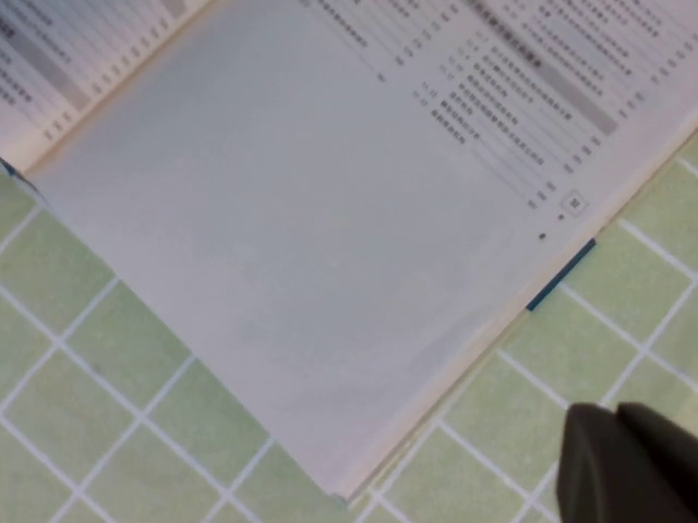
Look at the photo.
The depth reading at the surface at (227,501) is 278 mm.
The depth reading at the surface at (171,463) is 281 mm.
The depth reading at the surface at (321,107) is 286 mm.
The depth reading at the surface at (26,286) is 294 mm.
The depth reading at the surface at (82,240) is 278 mm.
